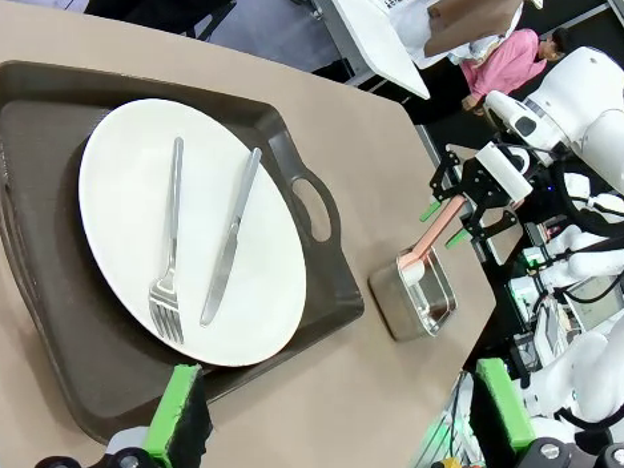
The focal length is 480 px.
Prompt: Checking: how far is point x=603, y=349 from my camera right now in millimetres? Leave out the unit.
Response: 891

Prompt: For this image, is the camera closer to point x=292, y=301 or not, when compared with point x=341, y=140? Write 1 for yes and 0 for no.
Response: 1

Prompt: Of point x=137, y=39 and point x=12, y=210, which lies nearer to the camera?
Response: point x=12, y=210

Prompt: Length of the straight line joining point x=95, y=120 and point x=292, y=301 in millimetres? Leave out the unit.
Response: 252

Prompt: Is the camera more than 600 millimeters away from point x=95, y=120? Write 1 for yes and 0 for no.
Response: 0

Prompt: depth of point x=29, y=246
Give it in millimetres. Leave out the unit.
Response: 296

